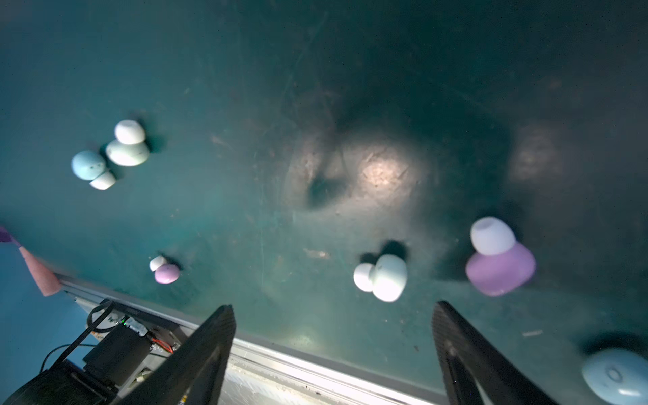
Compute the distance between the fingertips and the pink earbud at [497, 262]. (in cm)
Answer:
6.7 cm
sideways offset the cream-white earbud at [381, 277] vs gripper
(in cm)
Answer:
2.5 cm right
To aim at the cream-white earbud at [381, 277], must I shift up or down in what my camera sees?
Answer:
up
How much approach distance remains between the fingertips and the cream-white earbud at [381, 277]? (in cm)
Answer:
1.1 cm
